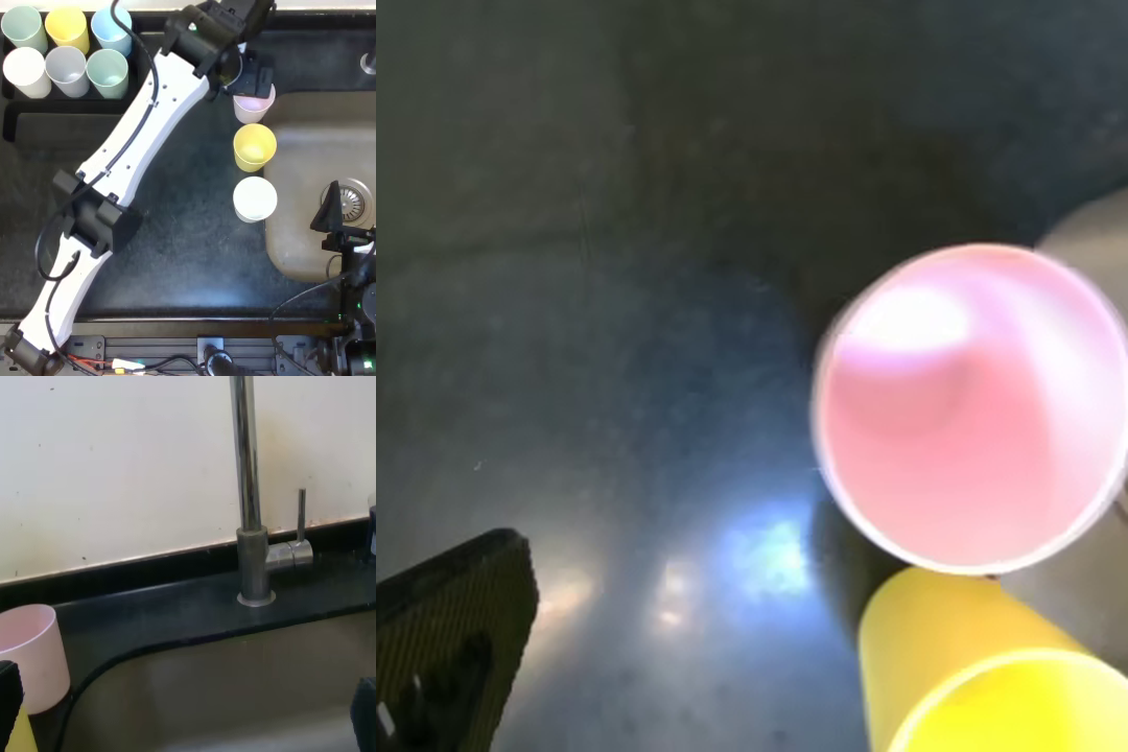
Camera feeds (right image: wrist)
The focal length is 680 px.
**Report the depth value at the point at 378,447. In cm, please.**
22.1 cm.

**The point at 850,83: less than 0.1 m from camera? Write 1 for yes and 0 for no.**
0

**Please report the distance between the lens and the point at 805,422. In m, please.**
0.230 m.

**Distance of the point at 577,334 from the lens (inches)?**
8.7 in.

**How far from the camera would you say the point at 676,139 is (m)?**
0.217 m.

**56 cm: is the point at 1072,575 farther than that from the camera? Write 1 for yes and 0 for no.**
0

